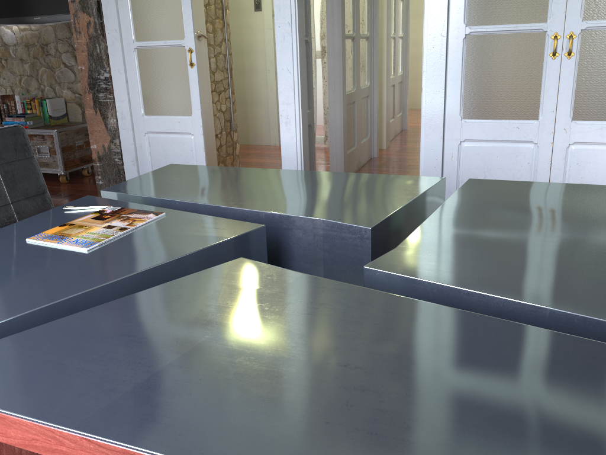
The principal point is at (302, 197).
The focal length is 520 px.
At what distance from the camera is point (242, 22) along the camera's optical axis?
5.91m

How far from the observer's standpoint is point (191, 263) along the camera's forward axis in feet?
4.19

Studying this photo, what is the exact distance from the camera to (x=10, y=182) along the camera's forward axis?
165 centimetres

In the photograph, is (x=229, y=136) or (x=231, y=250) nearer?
(x=231, y=250)

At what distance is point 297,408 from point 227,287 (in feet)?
1.34

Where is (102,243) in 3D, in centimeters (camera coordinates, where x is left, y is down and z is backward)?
(52, 12, -135)

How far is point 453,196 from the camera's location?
1.64 metres

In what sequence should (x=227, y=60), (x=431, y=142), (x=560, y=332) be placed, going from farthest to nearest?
(x=227, y=60) → (x=431, y=142) → (x=560, y=332)

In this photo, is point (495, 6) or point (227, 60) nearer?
point (495, 6)

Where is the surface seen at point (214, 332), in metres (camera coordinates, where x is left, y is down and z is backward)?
(0.15, 0.23, -0.91)

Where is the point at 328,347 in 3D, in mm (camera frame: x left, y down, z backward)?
(-41, 242, -851)

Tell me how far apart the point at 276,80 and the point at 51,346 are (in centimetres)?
532

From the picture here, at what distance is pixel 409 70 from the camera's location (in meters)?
8.86

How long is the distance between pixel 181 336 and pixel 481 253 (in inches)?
27.2

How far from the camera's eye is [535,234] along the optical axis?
4.26ft

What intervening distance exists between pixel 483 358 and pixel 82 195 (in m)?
4.12

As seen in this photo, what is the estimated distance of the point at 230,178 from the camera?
198 cm

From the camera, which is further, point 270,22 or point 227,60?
point 270,22

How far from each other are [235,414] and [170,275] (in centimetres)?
59

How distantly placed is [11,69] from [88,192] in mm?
1821

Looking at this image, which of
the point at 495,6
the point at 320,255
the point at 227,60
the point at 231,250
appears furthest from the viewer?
the point at 227,60

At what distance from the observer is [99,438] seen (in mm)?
672

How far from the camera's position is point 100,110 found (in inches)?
136
